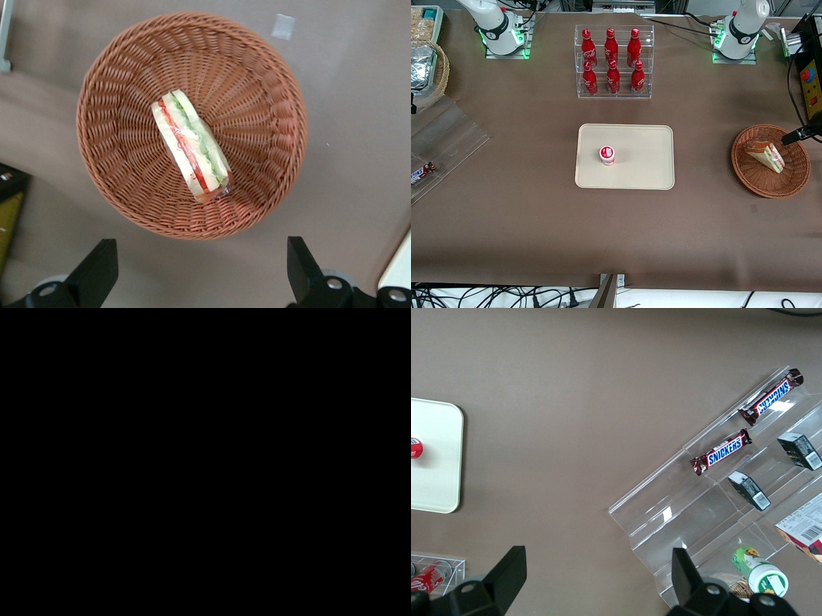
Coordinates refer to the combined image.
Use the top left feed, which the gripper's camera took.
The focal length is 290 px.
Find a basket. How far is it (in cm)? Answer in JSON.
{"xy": [122, 177], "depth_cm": 41.1}
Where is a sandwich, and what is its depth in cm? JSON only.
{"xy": [192, 145], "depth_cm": 33.3}
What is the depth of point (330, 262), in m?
0.457
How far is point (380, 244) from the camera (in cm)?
44.8
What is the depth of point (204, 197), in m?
0.312
